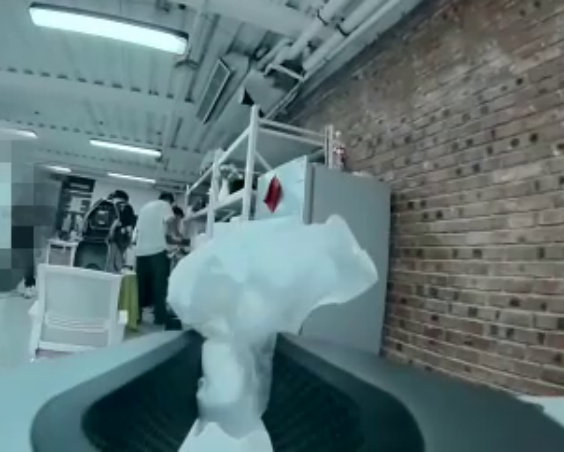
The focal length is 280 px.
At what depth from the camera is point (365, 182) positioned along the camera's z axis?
51.53 inches

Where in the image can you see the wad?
(266, 271)

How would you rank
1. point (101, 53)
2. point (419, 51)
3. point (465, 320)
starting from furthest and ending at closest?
point (101, 53) → point (419, 51) → point (465, 320)

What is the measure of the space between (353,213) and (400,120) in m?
0.60

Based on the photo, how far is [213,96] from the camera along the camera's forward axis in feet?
8.13

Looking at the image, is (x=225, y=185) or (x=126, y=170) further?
(x=126, y=170)

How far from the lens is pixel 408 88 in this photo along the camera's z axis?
4.435 ft

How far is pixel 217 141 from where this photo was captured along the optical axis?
4.08 meters

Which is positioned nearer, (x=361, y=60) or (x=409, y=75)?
(x=409, y=75)

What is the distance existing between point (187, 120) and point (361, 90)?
2666mm

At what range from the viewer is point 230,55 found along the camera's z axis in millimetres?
2081

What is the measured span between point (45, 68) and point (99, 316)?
295.9 cm

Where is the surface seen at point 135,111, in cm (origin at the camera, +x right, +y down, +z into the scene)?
(-198.1, -156.7, 331.7)

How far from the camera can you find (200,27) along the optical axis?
1.88 m

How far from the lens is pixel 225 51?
2203 millimetres

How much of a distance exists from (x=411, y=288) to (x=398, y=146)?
0.71 m

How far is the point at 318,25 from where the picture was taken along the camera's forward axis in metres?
1.43

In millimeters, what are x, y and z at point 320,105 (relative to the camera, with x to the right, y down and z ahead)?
(317, -928, 2088)
